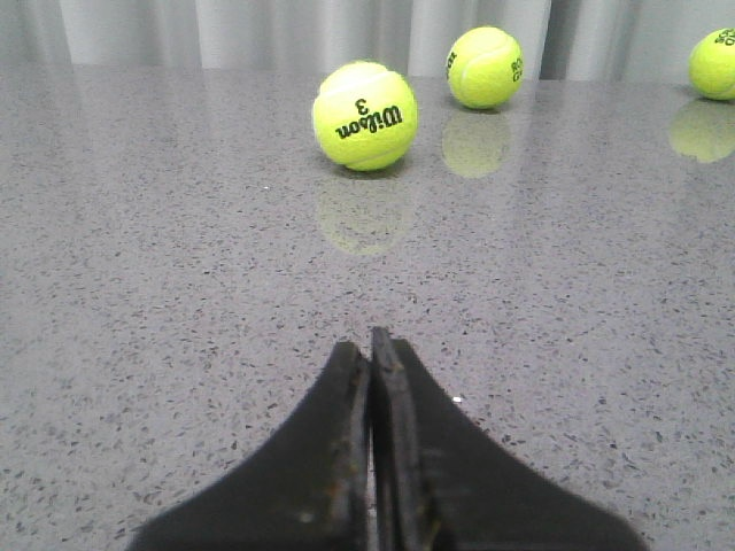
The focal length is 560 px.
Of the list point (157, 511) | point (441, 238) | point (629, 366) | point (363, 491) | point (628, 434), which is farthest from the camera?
point (441, 238)

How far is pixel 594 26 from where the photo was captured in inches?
23.97

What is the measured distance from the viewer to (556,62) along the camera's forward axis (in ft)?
2.11

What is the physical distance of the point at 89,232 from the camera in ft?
0.97

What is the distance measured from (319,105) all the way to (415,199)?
87mm

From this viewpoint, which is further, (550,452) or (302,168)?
(302,168)

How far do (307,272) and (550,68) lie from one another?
0.50m

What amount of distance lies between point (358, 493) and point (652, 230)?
287 millimetres

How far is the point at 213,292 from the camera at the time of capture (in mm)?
250

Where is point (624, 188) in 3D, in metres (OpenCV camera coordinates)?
(0.162, -0.039, 0.358)

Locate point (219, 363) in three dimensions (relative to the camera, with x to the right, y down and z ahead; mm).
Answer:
(-55, 42, 210)

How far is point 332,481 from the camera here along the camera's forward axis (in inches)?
2.69

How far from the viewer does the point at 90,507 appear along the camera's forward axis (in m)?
0.16

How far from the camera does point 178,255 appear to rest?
0.909 feet

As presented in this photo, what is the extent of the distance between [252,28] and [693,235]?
502 millimetres

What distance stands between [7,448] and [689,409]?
8.72 inches

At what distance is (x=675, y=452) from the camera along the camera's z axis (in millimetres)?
177

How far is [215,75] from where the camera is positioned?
24.13 inches

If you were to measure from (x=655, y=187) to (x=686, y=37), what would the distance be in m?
0.36

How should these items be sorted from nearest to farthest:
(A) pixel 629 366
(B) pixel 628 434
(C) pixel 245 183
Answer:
(B) pixel 628 434 → (A) pixel 629 366 → (C) pixel 245 183

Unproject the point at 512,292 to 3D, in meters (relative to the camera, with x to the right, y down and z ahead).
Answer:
(0.065, 0.019, 0.254)

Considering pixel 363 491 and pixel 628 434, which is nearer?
pixel 363 491

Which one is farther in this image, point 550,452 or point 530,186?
point 530,186
